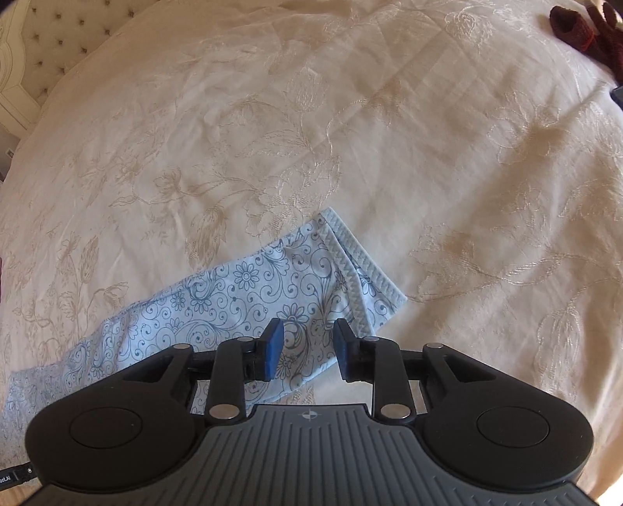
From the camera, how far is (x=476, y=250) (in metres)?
0.17

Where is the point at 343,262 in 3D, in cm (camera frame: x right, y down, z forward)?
(2.3, 0.2, 19.3)

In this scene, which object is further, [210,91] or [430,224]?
[210,91]

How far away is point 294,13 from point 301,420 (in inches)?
22.99

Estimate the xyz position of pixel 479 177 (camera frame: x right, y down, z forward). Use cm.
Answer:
(12.6, -6.2, 18.2)

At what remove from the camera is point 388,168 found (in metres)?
0.22

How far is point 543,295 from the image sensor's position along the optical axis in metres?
0.14

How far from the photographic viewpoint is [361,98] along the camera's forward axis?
0.24 m

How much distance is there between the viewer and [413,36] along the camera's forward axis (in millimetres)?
211

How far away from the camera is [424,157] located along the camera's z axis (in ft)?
0.67

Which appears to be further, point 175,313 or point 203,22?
point 203,22

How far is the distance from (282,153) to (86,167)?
1.398 feet

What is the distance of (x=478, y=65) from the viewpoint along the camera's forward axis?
178 millimetres

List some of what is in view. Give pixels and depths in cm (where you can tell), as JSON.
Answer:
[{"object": "pants", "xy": [233, 295], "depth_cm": 21.7}, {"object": "tufted headboard", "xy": [51, 51]}]

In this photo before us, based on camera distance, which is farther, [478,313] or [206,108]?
[206,108]

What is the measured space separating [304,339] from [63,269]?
37.5 centimetres

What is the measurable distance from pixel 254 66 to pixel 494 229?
1.228 feet

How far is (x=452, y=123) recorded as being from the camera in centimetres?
19.5
